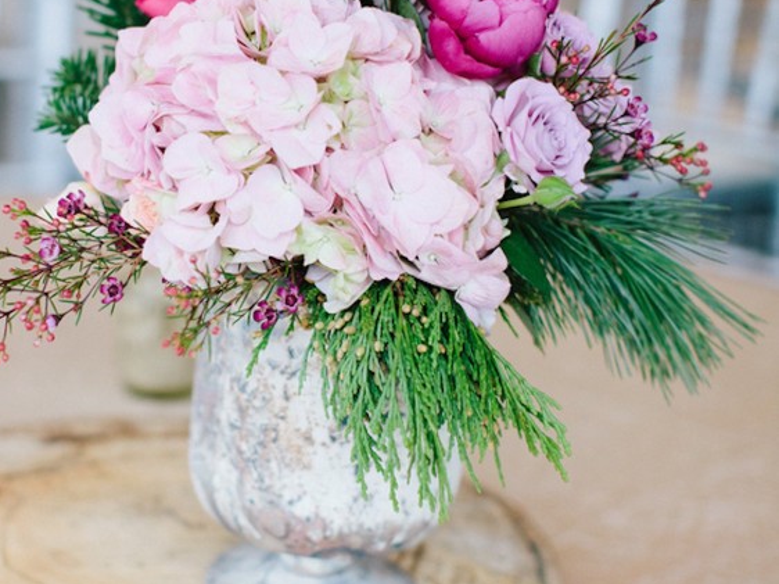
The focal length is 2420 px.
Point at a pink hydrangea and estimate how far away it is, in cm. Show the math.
Position in the image: (300, 142)
Edges: (108, 83), (499, 221)
Span in pixels = √((499 - 108)² + (221 - 83)²) = 415 px
Actual span ≈ 18.3 cm
Depth = focal length × actual span / span in pixels = 2420 × 18.3 / 415 = 106.7 cm
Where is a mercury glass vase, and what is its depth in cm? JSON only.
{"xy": [295, 500], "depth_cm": 117.6}
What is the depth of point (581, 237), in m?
1.15
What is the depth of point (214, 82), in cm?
106.7
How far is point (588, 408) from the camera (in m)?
1.62
